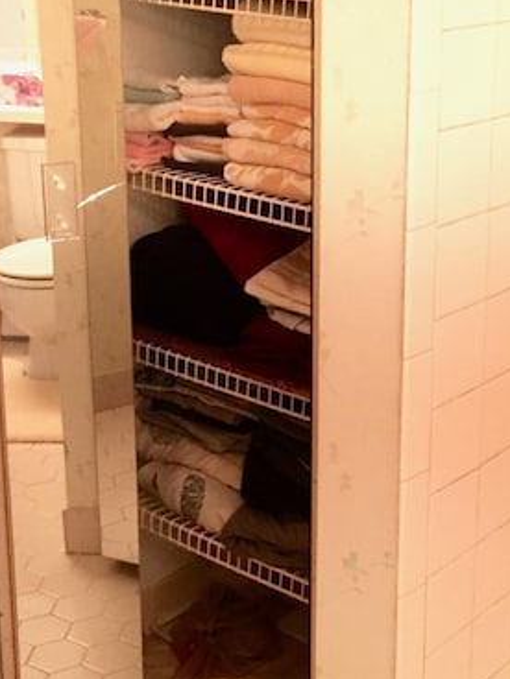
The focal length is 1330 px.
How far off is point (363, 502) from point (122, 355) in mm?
776

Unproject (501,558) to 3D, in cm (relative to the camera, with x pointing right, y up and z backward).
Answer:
(35, -31, -186)

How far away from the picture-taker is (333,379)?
1.66 meters

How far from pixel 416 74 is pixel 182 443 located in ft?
3.73

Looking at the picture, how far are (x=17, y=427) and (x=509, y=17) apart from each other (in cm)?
116

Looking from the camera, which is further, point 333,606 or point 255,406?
point 255,406

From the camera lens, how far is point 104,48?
7.10 feet

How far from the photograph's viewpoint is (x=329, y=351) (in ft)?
5.43

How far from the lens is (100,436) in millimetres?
2359

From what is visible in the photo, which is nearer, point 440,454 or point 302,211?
point 440,454

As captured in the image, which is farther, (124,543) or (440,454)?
(124,543)

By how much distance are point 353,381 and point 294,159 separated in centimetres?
52

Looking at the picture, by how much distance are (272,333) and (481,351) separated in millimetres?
625

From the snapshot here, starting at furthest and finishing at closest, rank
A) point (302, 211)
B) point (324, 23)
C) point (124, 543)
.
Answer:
point (124, 543) > point (302, 211) > point (324, 23)

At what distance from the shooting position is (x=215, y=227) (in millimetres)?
2328

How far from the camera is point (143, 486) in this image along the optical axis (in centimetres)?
251

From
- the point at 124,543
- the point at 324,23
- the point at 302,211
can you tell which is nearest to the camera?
the point at 324,23

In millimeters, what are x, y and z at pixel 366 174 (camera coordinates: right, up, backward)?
(132, 195, -1555)

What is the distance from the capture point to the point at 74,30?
7.02 ft

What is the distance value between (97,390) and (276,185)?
527 mm

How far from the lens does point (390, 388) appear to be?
1.60 meters

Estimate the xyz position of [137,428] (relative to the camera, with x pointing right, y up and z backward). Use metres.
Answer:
(-0.21, -0.16, -2.50)

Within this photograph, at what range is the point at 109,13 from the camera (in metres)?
2.14
